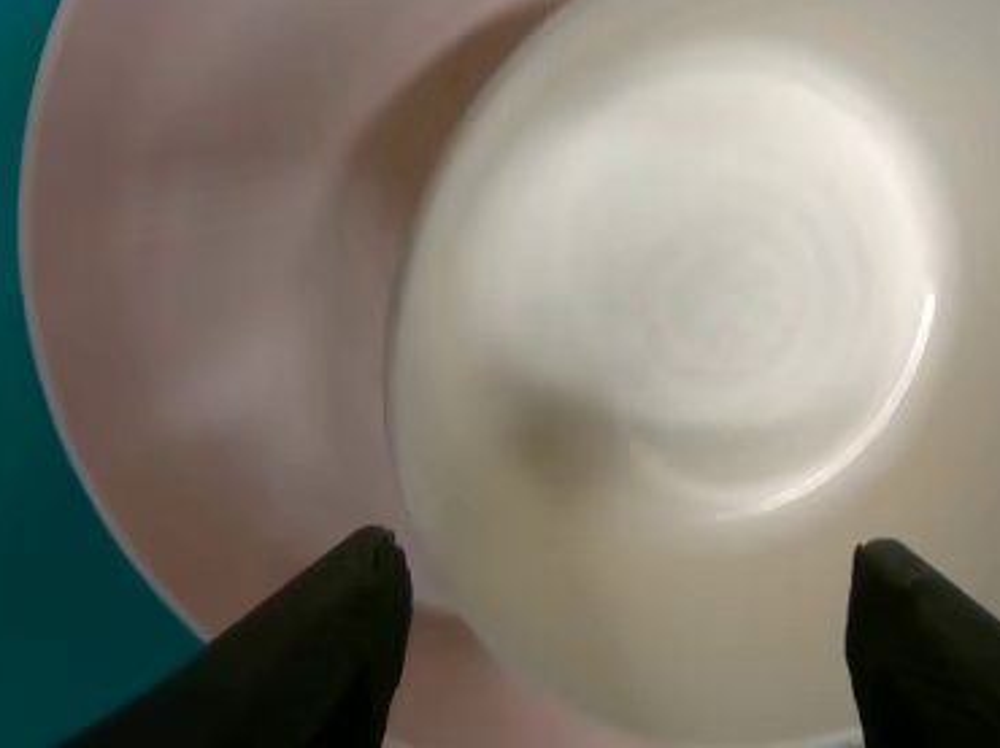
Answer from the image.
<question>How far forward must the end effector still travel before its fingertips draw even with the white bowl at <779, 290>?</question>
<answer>3.2 inches from the fingertips.</answer>
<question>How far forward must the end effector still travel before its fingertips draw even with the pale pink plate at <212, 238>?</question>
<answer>2.4 inches from the fingertips.</answer>
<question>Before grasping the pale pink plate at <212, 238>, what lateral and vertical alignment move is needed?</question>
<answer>2.7 inches to the left and 0.5 inches up.</answer>
